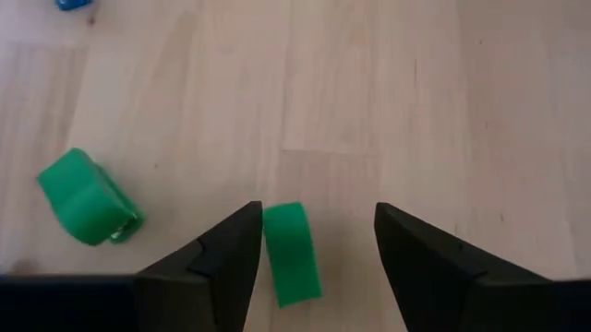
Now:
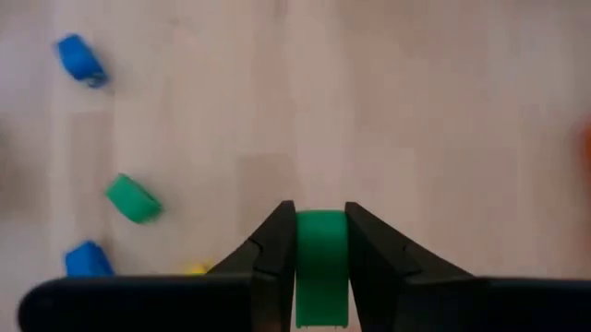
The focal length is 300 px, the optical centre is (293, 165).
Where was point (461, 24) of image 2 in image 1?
out of view
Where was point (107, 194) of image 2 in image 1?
[42, 179]
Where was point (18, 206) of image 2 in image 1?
out of view
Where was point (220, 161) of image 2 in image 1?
[250, 153]
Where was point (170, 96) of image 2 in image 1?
[184, 41]
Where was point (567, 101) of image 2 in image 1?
out of view
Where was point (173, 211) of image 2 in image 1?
[157, 227]
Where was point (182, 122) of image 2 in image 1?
[197, 82]
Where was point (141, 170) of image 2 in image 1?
[115, 149]
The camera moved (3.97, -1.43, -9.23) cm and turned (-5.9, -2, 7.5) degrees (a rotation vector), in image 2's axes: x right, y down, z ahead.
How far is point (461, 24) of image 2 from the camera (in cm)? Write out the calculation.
Same point in image 1: out of view, so can't triangulate
Depth ≈ 24.9 cm
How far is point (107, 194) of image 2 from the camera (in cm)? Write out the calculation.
Same point in image 1: (42, 179)
Lens distortion: small
Corrected for the turn = (42, 179) rotated by (5.9, 2, -7.5) degrees = (62, 179)
Shift in x = 62 - 107 = -45 px
Pixels from centre = 62 - 293 = -231 px
Depth = (focal length * move right - pixels from centre * move ahead) / shift = (300 * 3.97 - (-231) * (-9.23)) / (-45) = (1191 - 2132.13) / (-45) = -941.13 / (-45) = 20.9 cm
